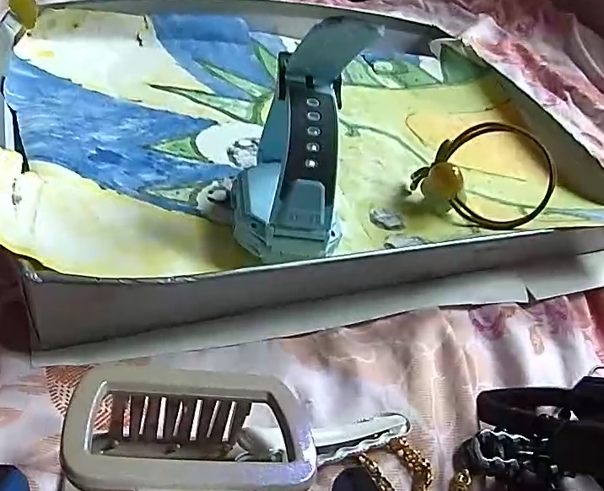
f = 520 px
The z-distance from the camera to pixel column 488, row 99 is 38 cm.
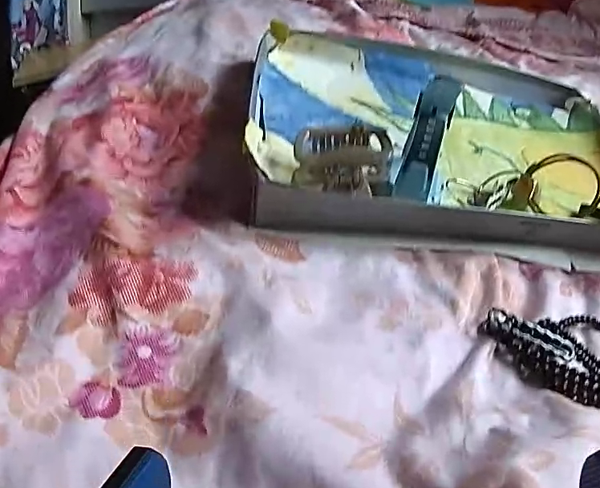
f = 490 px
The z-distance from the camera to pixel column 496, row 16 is 133 cm.
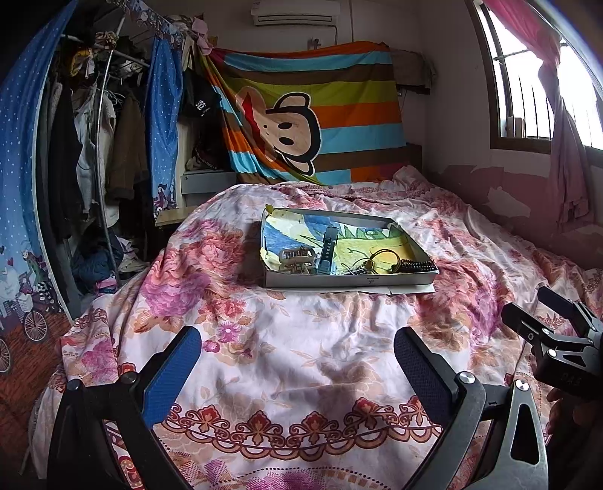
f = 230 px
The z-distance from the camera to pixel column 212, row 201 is 79 cm.
